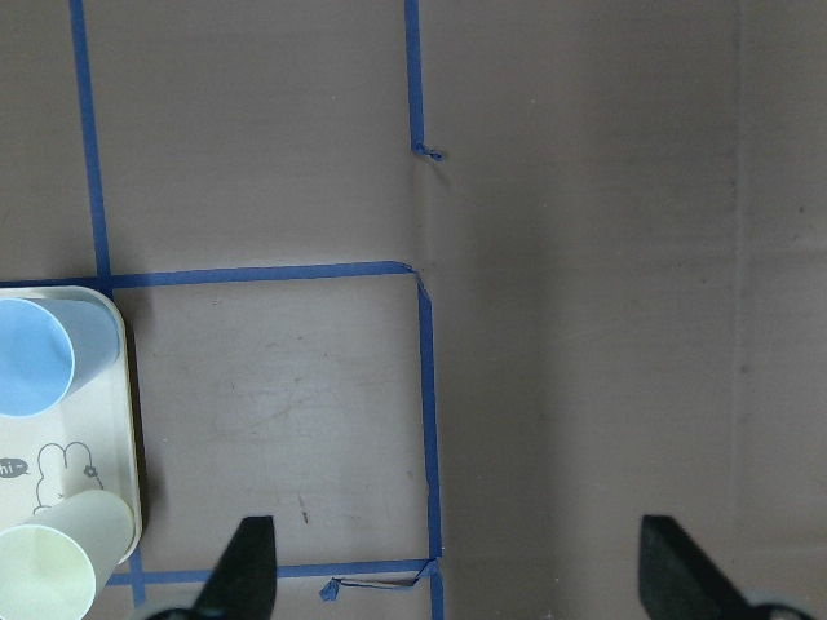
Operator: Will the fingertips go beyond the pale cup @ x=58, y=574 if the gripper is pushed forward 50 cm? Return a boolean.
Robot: True
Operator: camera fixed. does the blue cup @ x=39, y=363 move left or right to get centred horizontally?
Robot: right
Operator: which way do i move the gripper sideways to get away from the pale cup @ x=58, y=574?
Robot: right
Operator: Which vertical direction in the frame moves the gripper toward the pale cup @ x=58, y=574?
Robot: down
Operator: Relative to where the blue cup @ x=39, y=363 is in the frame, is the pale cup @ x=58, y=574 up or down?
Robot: down
